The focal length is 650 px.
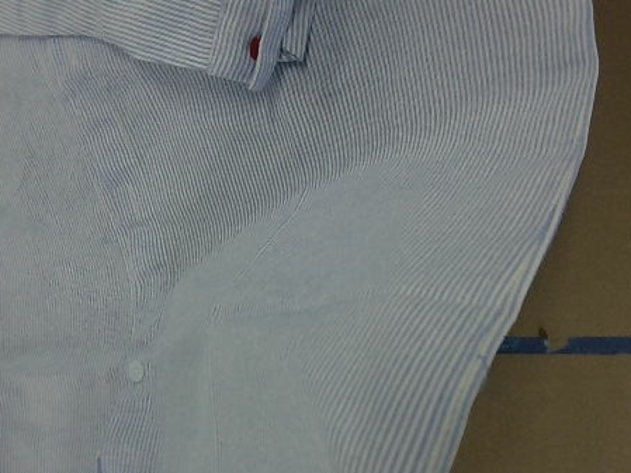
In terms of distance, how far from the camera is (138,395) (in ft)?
1.266

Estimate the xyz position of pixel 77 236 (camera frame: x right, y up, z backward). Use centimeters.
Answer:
(-14.8, 0.0, -40.8)

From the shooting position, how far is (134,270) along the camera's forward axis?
1.296 ft

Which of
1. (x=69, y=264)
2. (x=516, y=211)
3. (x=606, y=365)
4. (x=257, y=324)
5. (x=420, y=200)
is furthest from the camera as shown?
(x=69, y=264)

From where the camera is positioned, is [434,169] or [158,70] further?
[158,70]

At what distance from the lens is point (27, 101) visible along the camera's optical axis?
390 millimetres

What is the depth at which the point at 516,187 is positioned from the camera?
0.261 metres

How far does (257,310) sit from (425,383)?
124 millimetres

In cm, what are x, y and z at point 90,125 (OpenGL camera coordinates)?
(-12.9, 6.4, -37.6)

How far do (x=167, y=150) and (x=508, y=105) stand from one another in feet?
0.601

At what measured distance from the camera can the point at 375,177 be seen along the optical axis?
301 millimetres

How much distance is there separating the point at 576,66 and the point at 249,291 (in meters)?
0.179

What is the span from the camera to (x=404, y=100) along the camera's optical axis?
300 millimetres

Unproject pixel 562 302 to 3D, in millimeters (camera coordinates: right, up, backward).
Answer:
(120, -32, -315)

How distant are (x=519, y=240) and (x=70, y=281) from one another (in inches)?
11.75

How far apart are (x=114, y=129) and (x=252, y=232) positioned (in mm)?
102

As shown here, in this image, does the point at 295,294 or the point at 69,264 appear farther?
the point at 69,264

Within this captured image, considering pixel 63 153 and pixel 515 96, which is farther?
pixel 63 153

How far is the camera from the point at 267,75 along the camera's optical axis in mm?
315

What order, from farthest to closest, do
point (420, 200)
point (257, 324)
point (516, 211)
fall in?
point (257, 324) > point (420, 200) > point (516, 211)

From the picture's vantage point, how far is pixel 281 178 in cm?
33.8

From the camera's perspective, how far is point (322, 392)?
22.4 centimetres

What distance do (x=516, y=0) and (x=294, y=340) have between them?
16.8 centimetres
